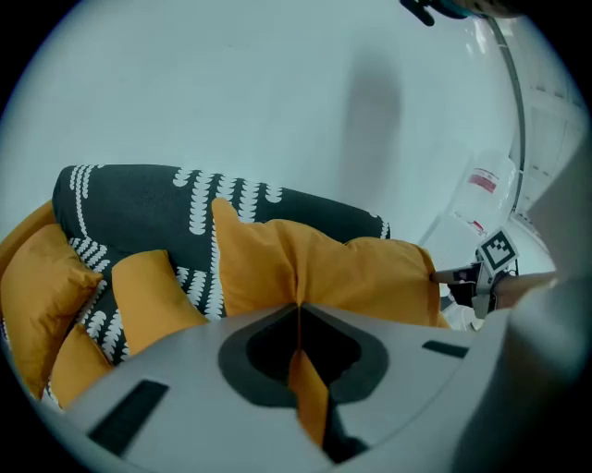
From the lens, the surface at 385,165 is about 40.0cm away.
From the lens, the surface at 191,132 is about 25.2cm away.
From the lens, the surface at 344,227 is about 43.4cm away.
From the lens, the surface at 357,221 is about 44.4cm away.
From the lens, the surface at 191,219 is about 31.3cm away.
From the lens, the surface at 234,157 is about 31.9cm away.
